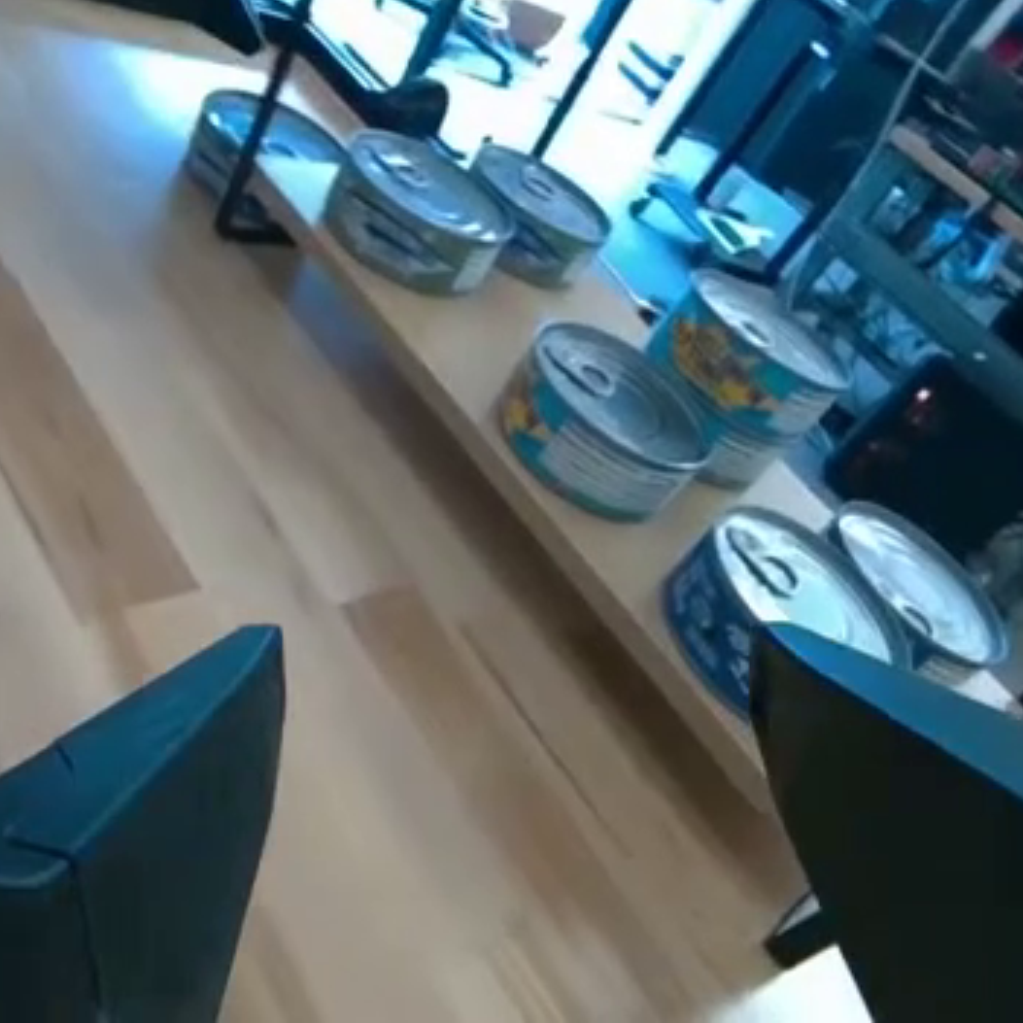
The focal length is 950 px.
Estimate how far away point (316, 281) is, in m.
0.492
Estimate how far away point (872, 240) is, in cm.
302.6
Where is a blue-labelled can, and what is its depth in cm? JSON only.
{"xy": [762, 575], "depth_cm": 33.9}
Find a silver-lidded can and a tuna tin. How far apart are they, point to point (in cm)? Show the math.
Silver-lidded can: at (418, 222), depth: about 41.0 cm
Tuna tin: at (925, 587), depth: about 39.6 cm
Difference in the image plane: about 26.4 cm
Depth difference = 41.0 - 39.6 = 1.4 cm
Total distance = sqrt(difference in the image plane^2 + depth difference^2) = sqrt(26.4^2 + 1.4^2) = 26.4 cm
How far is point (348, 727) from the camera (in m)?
0.303
